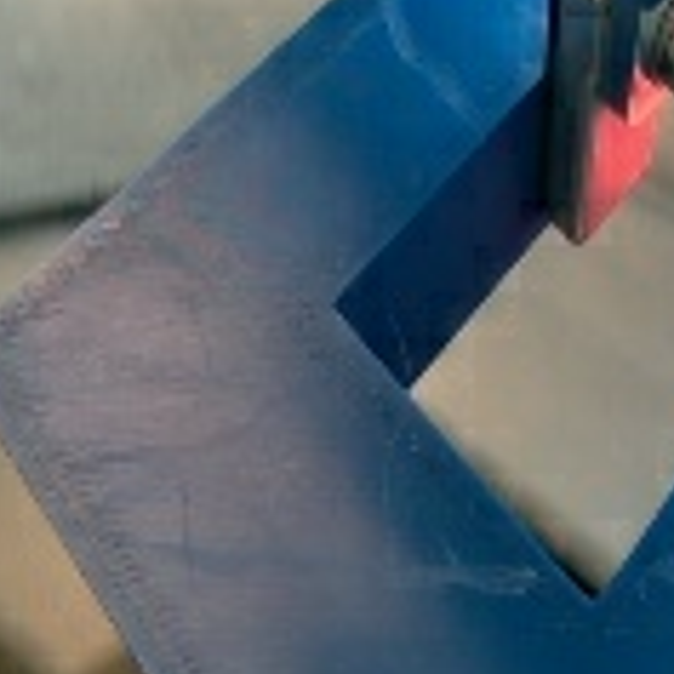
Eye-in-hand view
The point at (25,494): more than 12 inches from the lens or not? True or false?
Answer: false
please estimate depth for the point at (356,305)
Answer: about 4.3 inches
What is the depth value of the point at (374,105)?
Answer: about 4.7 inches
How far off is the point at (82,151) from the point at (374,105)?
Answer: about 8.9 inches
